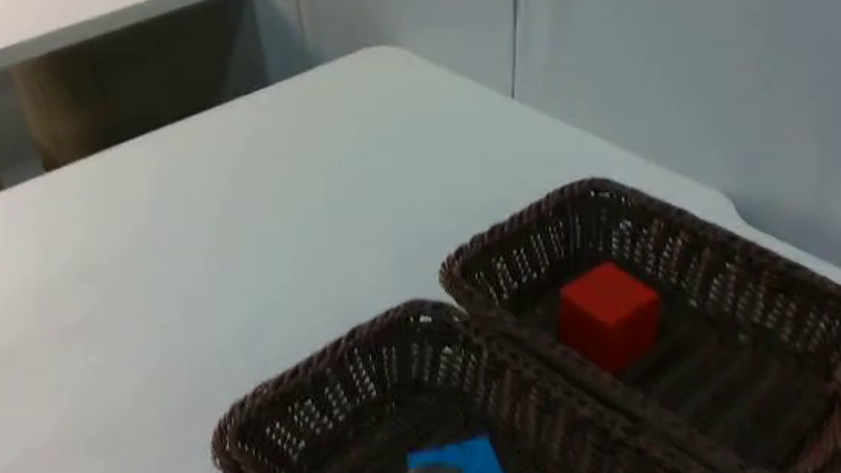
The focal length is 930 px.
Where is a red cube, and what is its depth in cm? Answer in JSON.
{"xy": [610, 309], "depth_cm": 62.4}
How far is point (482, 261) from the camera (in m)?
0.680
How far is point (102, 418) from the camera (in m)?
0.653
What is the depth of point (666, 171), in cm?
88.0
